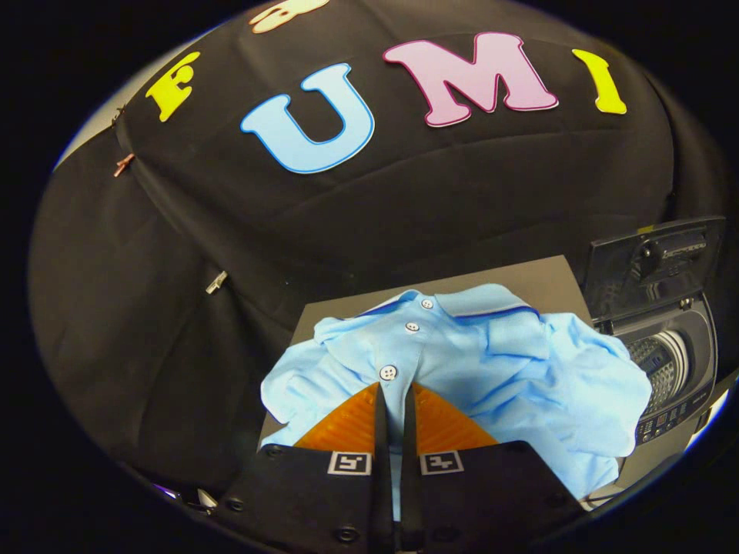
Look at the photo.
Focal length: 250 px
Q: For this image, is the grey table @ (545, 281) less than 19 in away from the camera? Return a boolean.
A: true
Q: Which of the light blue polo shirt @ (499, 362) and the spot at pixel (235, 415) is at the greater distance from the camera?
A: the spot at pixel (235, 415)
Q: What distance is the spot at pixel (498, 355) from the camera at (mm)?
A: 144 mm
